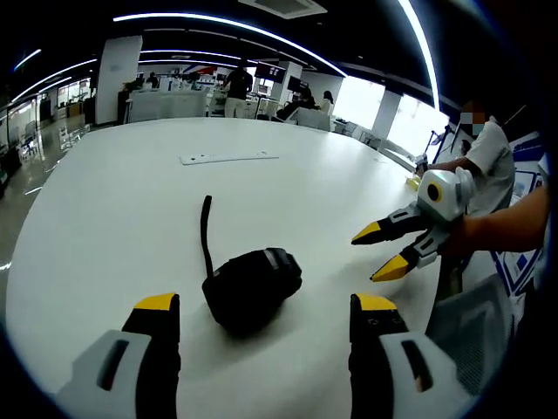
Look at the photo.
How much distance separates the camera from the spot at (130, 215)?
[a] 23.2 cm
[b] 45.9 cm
[a] 23.2 cm
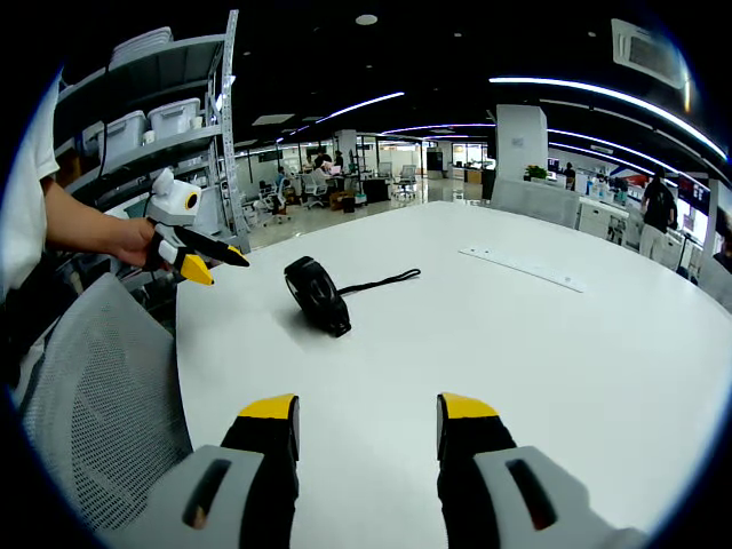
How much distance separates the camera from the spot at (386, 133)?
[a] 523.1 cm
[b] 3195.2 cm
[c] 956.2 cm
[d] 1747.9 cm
[a] 523.1 cm
